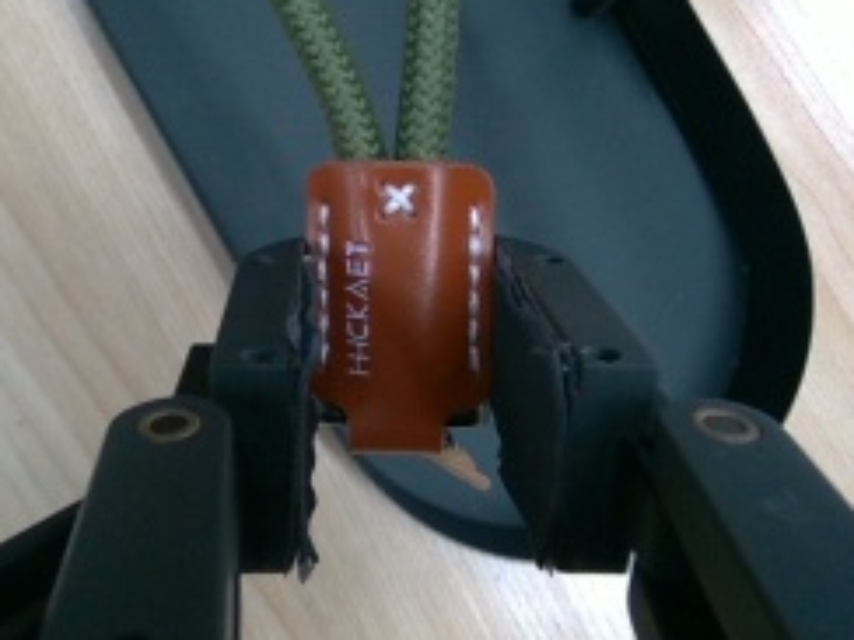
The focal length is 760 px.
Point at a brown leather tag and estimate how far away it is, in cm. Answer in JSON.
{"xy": [400, 236], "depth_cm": 9.2}
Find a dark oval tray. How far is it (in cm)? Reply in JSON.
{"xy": [607, 127], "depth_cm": 25.1}
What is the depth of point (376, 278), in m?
0.093
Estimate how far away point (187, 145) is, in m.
0.239
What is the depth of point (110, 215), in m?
0.236
